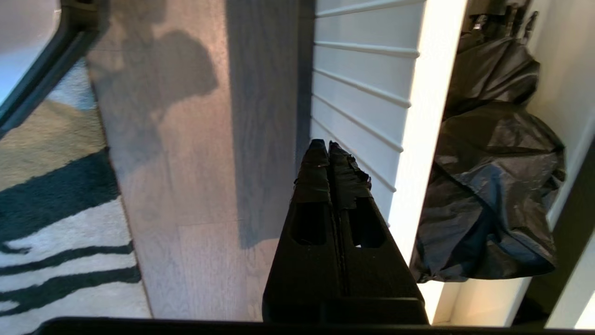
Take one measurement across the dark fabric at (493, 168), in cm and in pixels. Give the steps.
Actual size ≈ 13.6 cm
Edge pixels: (481, 278), (501, 102)
Apparent size = √((501 - 481)² + (278 - 102)²) = 177 px
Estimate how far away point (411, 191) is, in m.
0.14
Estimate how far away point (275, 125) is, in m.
0.55
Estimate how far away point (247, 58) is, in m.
0.49
